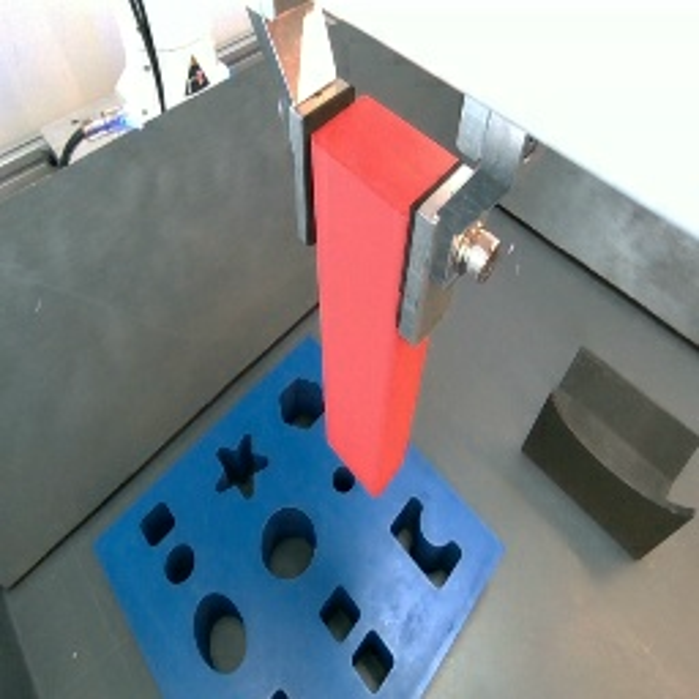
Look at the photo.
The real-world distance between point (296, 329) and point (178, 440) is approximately 15.6cm.
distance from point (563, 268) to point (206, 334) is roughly 44.3cm
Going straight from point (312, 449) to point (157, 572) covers 13.8cm.
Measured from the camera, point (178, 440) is 42.3cm away.
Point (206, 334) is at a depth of 43.6cm.
